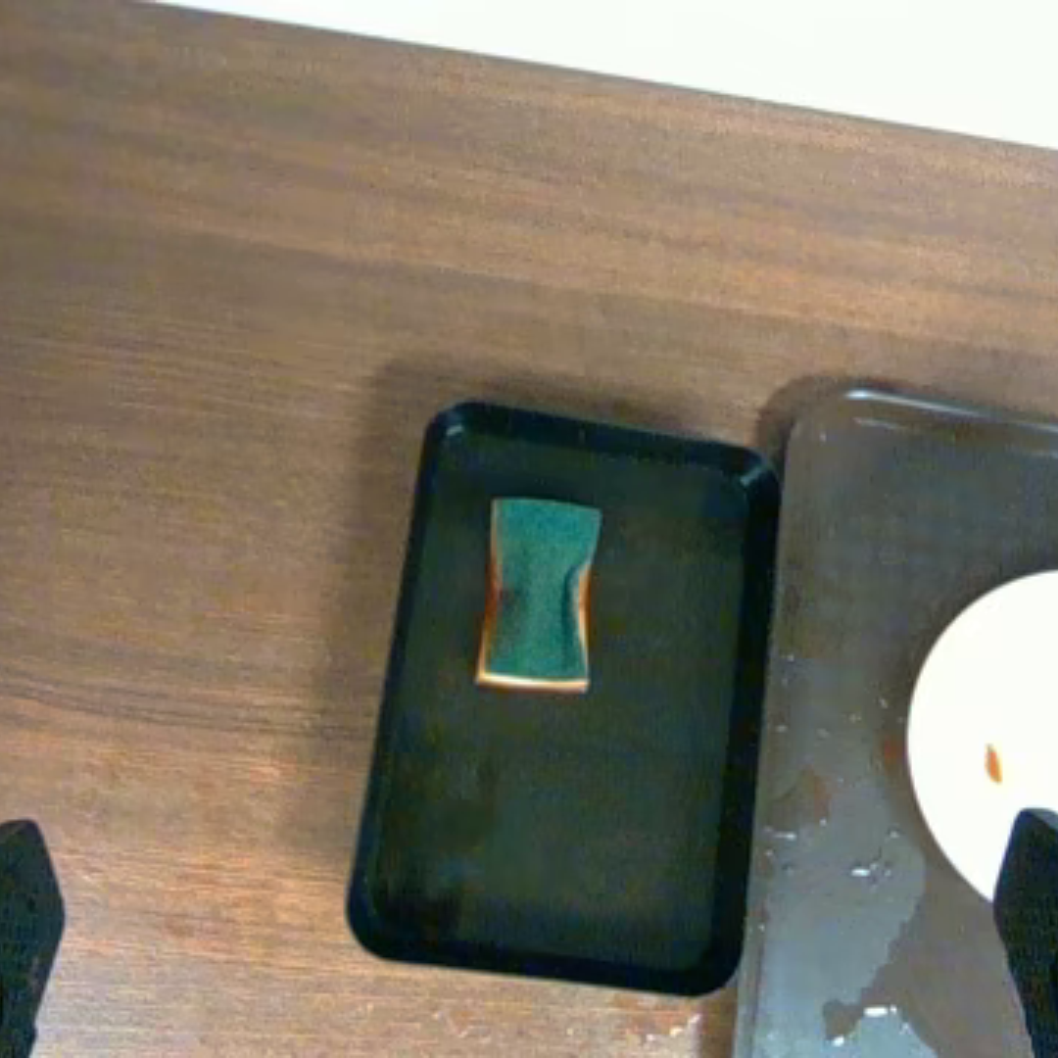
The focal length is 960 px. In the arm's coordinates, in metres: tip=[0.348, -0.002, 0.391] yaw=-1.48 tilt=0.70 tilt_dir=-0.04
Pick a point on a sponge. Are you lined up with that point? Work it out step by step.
Sponge: at (536, 627)
Spot straight below the gripper: (444, 785)
Offset right in the picture ≈ 0.042 m
Offset up in the picture ≈ 0.079 m
Picture right, in the arm's axes = (cos(yaw), sin(yaw)) = (cos(-1.48), sin(-1.48)) = (0.091, -0.996)
Picture up, in the arm's axes = (-sin(yaw), cos(yaw)) = (0.996, 0.091)
Move = offset right · picture right + offset up · picture up = 0.042 · (0.091, -0.996) + 0.079 · (0.996, 0.091) = (0.083, -0.035) m
New position = tip + move = (0.348, -0.002) + (0.083, -0.035) = (0.431, -0.037) m
Distance to move = √(0.083² + (-0.035)²) = 0.090 m
Lined up (within 0.02 m)? 0.090 ≥ 0.02, so no
